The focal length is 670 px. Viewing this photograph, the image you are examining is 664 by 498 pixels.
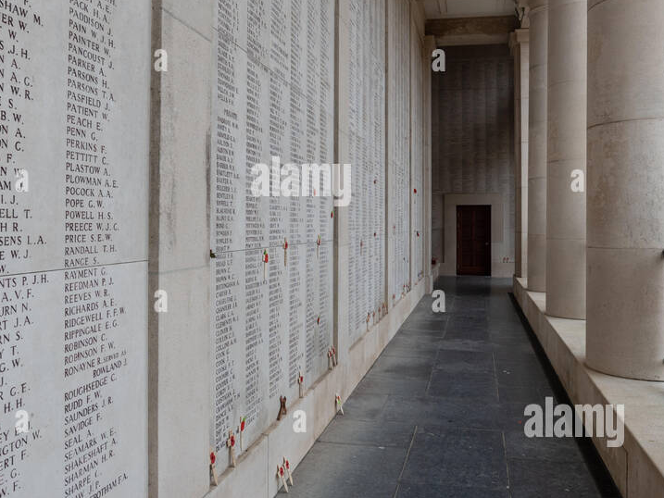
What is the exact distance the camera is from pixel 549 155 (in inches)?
433

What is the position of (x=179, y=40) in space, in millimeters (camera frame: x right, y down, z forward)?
(-728, -994, 3126)

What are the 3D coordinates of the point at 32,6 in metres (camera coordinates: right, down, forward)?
(-0.98, -0.79, 2.12)

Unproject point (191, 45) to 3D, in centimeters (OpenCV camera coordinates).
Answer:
(-70, -101, 326)

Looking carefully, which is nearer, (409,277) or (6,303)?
(6,303)

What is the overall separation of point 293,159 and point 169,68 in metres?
2.59

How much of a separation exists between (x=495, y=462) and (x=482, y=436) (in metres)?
0.67

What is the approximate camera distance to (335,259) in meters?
7.28

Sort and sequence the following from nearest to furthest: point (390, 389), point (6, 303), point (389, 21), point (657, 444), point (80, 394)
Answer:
point (6, 303)
point (80, 394)
point (657, 444)
point (390, 389)
point (389, 21)

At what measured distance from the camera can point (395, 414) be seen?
7048 millimetres

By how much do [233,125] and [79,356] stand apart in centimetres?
204

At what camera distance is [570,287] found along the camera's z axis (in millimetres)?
10334

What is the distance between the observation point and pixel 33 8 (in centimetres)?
212

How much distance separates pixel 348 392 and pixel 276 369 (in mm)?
2807

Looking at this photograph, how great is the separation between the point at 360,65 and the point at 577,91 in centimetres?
371

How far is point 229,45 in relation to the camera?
3.98 meters

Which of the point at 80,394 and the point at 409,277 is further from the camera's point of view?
the point at 409,277

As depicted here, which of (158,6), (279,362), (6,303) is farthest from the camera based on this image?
(279,362)

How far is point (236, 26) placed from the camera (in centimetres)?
410

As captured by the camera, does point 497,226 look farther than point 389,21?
Yes

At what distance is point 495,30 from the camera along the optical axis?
21289 millimetres

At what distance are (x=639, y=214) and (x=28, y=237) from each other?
212 inches

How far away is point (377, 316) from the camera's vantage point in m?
10.5
